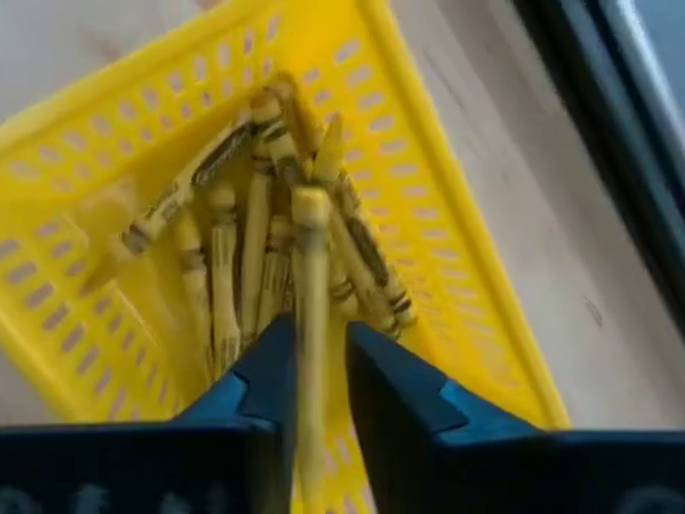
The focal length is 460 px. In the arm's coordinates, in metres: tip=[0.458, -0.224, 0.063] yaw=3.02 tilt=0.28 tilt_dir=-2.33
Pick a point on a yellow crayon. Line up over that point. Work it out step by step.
Yellow crayon: at (311, 271)
Spot straight below the gripper: (302, 300)
Gap right in the picture ≈ 0.003 m
Gap up in the picture ≈ 0.009 m
Picture right, in the arm's axes = (cos(yaw), sin(yaw)) = (cos(3.02), sin(3.02)) = (-0.993, 0.121)
Picture up, in the arm's axes = (-sin(yaw), cos(yaw)) = (-0.121, -0.993)
Move = gap right × picture right + gap up × picture up = 0.003 × (-0.993, 0.121) + 0.009 × (-0.121, -0.993) = (-0.004, -0.009) m
Target = tip + move = (0.458, -0.224) + (-0.004, -0.009) = (0.454, -0.233) m
Length of the move = √((-0.004)² + (-0.009)²) = 0.010 m
Lined up before the move (within 0.02 m)? 0.010 < 0.02, so yes
